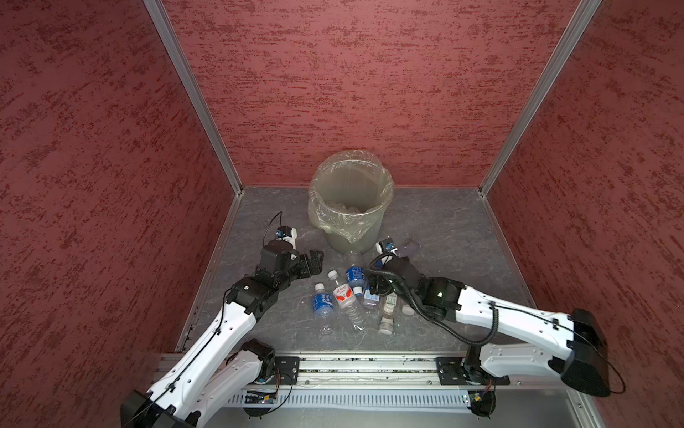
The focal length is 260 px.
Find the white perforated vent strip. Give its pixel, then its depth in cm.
(284, 400), 71.2 cm
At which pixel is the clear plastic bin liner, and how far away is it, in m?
(348, 188), 1.024 m
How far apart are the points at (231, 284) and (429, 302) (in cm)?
73.1
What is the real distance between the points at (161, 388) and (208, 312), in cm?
50.5
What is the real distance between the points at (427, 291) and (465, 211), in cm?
69.6
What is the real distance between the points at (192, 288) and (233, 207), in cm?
42.1
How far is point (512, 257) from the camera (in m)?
1.065
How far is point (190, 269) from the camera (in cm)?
92.2
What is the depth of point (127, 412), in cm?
38.6
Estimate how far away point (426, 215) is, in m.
1.143
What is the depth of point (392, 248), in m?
0.649
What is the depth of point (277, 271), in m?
0.587
